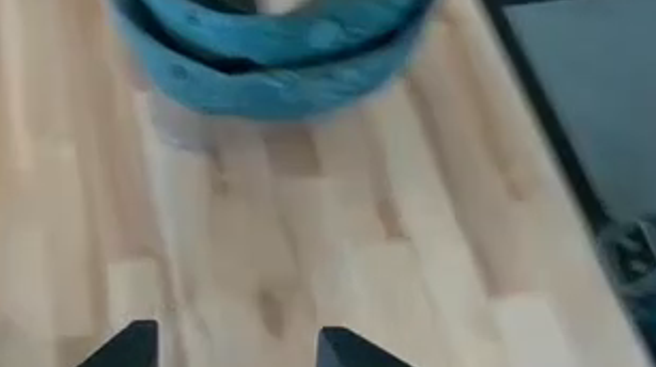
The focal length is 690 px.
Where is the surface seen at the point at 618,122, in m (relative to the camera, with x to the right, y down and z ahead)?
(0.644, -0.133, 1.747)

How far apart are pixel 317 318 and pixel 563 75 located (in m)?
1.451

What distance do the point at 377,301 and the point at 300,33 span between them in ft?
0.694

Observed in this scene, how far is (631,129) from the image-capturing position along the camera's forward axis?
174.6 cm

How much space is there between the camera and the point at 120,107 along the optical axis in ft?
1.774

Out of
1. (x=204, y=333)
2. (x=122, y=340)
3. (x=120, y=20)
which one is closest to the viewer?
(x=122, y=340)

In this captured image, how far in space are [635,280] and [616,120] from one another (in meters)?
1.312

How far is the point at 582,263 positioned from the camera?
0.554 metres

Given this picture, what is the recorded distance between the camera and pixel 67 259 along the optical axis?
1.541 feet

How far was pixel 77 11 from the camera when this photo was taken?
1.902 feet

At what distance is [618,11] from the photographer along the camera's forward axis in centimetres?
194.1

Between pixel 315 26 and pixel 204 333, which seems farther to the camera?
pixel 204 333

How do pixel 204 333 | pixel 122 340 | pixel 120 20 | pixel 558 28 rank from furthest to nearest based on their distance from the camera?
pixel 558 28
pixel 204 333
pixel 120 20
pixel 122 340

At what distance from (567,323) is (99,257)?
33.8 centimetres

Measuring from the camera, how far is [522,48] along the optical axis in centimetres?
65.3

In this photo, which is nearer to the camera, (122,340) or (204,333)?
(122,340)

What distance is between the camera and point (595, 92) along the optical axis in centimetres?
178.0

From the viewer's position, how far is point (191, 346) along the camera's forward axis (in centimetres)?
45.9

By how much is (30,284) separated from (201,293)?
12.1 cm

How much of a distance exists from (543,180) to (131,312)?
33.7cm

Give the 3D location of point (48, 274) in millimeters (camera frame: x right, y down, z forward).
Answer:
(-198, 64, 461)

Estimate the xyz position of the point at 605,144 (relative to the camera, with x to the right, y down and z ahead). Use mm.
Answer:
(606, -83, 1709)

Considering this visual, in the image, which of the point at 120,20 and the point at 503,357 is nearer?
the point at 120,20
